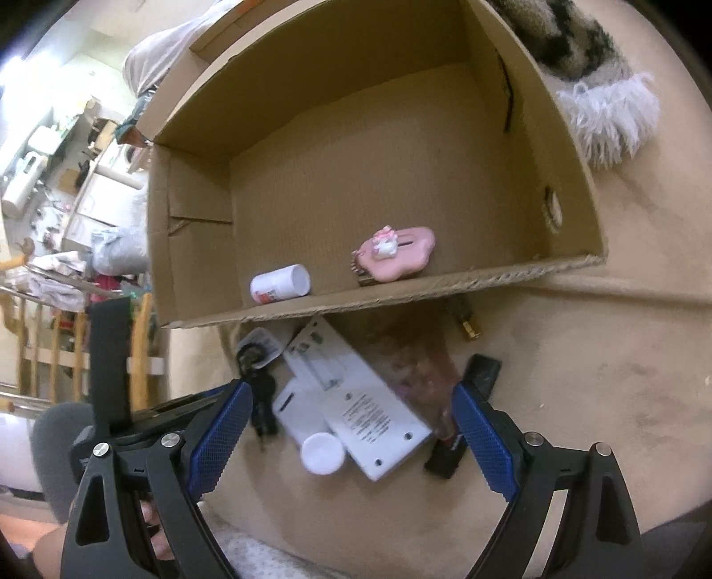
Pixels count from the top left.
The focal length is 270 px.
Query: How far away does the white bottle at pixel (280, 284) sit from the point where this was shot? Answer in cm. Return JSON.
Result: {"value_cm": 21.4}
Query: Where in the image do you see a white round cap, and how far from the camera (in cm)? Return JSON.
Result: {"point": [322, 454], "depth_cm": 14.4}
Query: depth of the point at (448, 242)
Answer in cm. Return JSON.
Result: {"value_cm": 17.5}
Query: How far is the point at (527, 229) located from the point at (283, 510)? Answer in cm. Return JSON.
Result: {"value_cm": 29.8}
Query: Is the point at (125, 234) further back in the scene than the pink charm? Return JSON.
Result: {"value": true}
